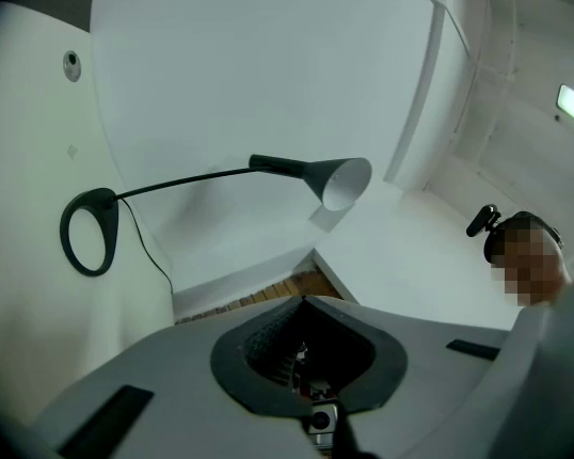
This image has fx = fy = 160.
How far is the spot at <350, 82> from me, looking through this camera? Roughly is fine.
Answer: About 16 inches.
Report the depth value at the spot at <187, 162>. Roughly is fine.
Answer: It's about 15 inches away.
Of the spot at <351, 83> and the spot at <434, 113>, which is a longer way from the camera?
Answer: It's the spot at <434, 113>.
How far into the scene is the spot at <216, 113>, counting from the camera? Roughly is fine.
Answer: Depth: 13 inches.
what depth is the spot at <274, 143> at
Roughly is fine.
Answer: Close to 18 inches.
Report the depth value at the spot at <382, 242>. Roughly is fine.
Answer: The spot at <382, 242> sits about 31 inches away.
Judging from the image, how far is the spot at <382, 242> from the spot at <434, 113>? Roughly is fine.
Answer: Estimated: 35 inches.
